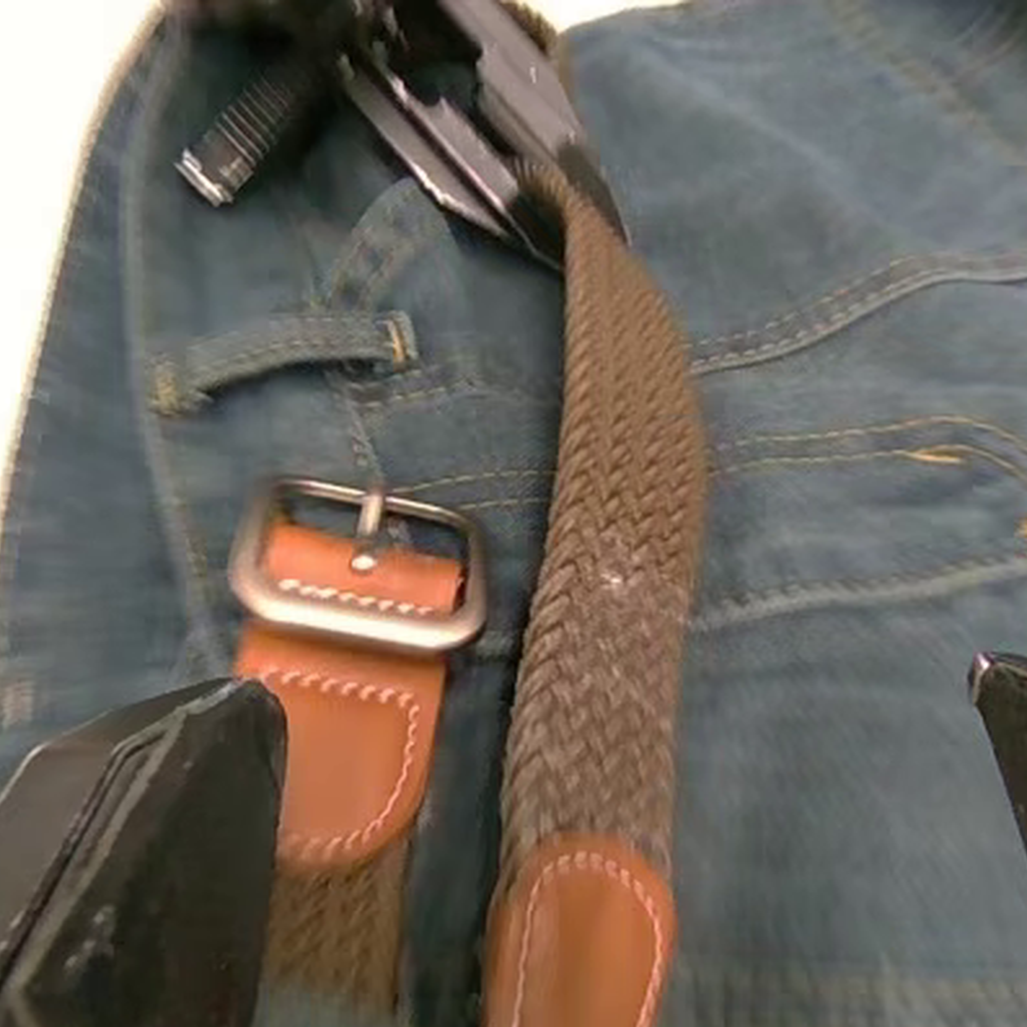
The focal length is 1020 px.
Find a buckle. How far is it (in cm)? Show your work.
Location: (358, 562)
Opposite edges: (233, 543), (485, 587)
Span in the image = √((485 - 233)² + (587 - 543)²) = 256 px
Physical span ≈ 3.7 cm
Distance from the camera = focal length × physical span / span in the image = 1020 × 3.7 / 256 = 14.7 cm
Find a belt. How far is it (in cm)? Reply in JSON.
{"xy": [601, 464], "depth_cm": 15.3}
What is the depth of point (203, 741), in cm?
7.8
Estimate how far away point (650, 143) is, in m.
0.249
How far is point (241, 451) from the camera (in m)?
0.170
